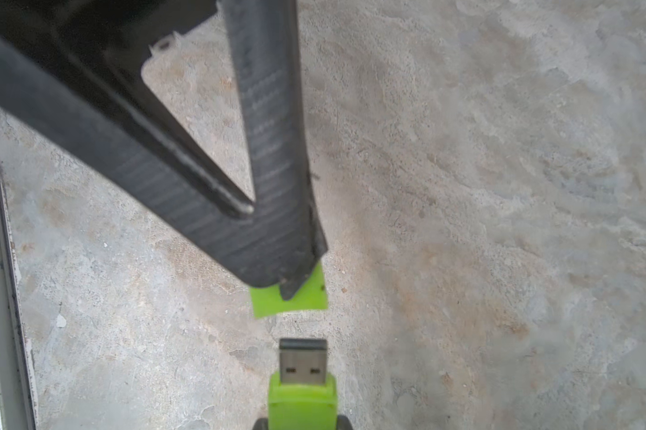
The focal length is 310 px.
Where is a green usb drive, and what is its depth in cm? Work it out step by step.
Pixel: (301, 384)
Endpoints: (268, 412), (336, 412)
Apparent size = 336 - 268 = 68 px
Real size ~ 1.8 cm
Depth = focal length * real size / apparent size = 310 * 1.8 / 68 = 8.2 cm
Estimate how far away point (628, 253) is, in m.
0.234
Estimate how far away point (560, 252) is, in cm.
23.2
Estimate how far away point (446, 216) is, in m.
0.236
